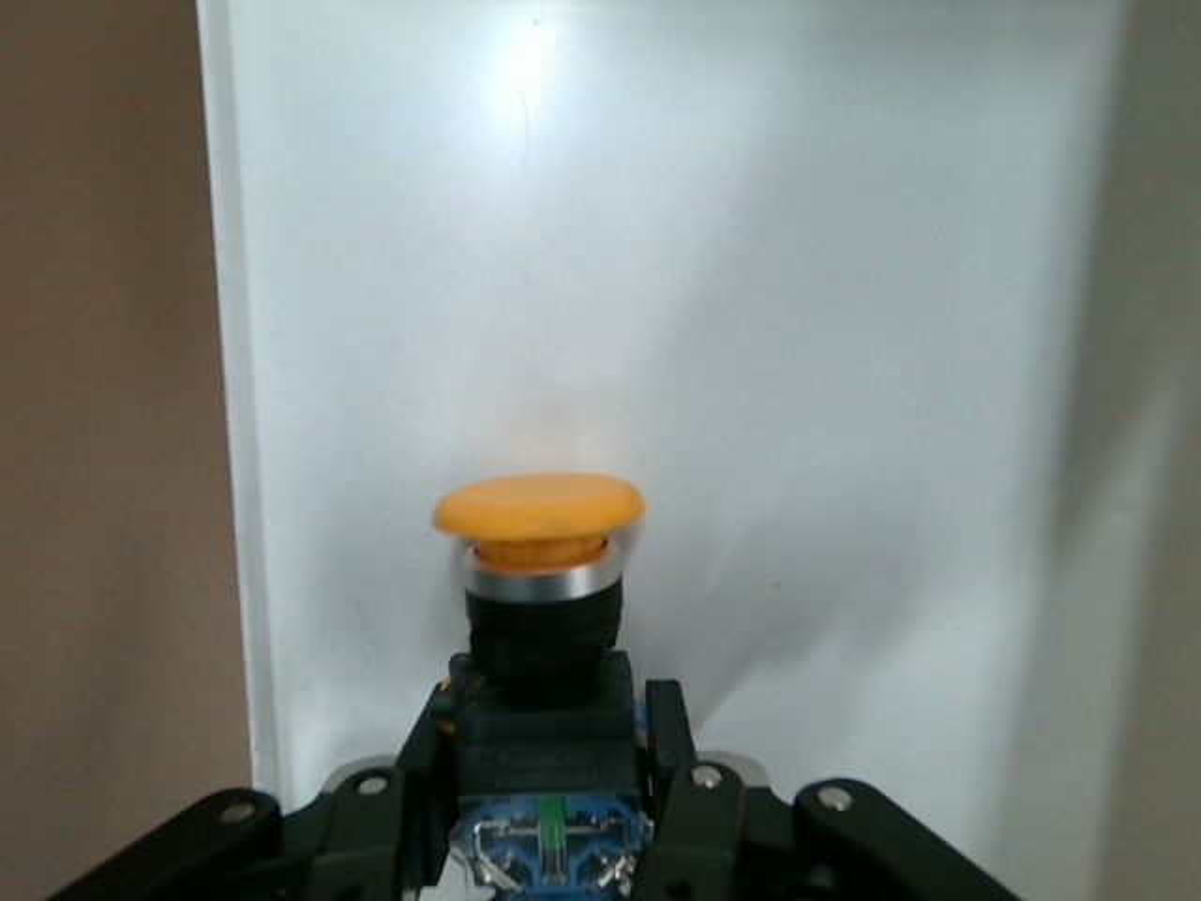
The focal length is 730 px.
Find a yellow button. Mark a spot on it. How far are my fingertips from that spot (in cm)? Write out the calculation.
Where the fingertips would meet: pixel (557, 718), depth ≈ 16.4 cm
Yellow button: pixel (545, 520), depth ≈ 12.7 cm
Ahead = object depth − fingertip depth = 12.7 − 16.4 = -3.7 cm
Right of the fingertips ≈ 0.0 cm
Down from the fingertips ≈ -4.8 cm
Distance = √(ahead² + right² + down²) = √((-3.7)² + 0.0² + (-4.8)²) = 6.1 cm
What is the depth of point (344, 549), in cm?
17.4
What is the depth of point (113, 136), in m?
0.157
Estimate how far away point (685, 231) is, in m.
0.160
